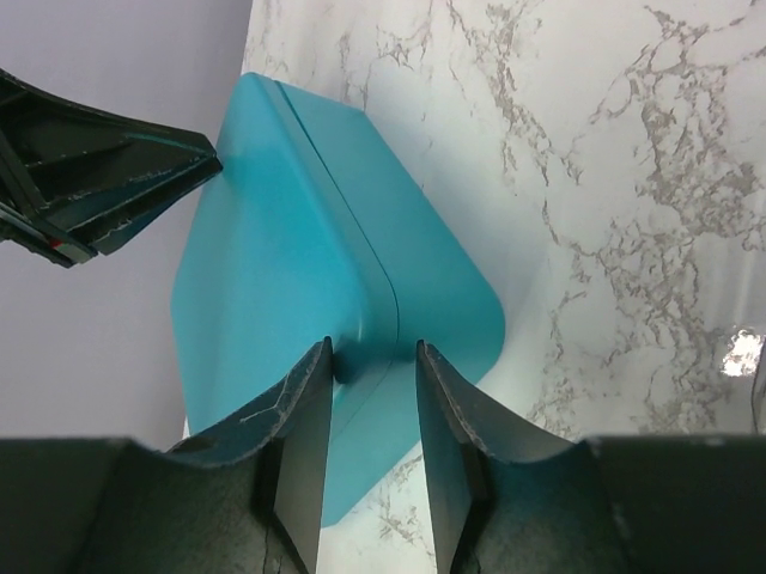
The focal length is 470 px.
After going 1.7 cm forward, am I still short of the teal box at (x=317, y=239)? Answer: yes
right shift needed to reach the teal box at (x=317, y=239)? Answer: no
